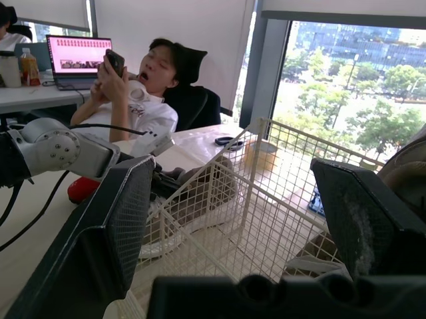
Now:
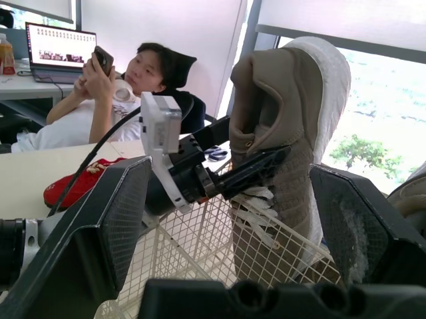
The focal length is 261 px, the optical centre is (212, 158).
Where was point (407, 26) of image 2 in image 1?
out of view
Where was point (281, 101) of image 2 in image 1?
moved
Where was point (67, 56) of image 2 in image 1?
[86, 63]
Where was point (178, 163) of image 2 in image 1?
moved
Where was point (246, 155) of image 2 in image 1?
moved
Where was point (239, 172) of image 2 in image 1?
moved
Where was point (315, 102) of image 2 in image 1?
moved
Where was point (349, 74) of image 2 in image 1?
moved
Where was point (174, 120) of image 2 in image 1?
moved
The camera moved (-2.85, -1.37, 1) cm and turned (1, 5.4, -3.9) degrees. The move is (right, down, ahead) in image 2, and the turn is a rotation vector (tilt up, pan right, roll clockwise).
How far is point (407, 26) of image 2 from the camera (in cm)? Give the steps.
Same point in image 1: out of view, so can't triangulate
Estimated depth ≈ 77.9 cm
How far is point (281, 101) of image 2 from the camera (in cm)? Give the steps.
Same point in image 1: it moved, so can't triangulate
Estimated depth ≈ 20.5 cm
